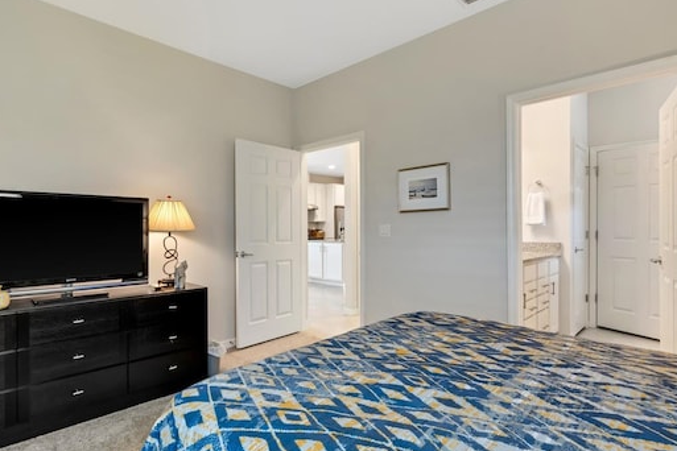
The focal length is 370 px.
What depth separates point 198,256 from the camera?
3323 mm

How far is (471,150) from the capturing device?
2.95 metres

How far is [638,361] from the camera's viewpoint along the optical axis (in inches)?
57.0

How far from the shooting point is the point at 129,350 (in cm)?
240

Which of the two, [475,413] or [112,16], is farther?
[112,16]

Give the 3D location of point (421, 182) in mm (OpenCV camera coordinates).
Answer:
(686, -369, 3193)

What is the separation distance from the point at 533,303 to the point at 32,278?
3764 mm

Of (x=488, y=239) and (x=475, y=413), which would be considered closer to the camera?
(x=475, y=413)

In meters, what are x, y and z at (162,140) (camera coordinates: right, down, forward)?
(-1.54, -0.74, 3.08)

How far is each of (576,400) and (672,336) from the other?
2313 mm

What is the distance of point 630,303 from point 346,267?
3195 millimetres

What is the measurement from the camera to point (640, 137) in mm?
4271

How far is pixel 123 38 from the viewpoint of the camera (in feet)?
9.20

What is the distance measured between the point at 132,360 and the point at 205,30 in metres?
2.58

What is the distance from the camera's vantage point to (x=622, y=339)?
416cm

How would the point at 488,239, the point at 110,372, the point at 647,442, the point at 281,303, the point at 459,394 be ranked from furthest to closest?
1. the point at 281,303
2. the point at 488,239
3. the point at 110,372
4. the point at 459,394
5. the point at 647,442

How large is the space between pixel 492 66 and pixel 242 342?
3.20m

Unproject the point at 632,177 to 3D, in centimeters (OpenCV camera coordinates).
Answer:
(315, -53, 428)

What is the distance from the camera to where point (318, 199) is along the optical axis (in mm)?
8854

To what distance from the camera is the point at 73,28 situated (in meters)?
2.53

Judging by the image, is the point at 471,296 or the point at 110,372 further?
the point at 471,296

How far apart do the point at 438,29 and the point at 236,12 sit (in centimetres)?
164

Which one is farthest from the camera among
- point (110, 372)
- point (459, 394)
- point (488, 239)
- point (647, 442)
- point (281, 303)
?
point (281, 303)
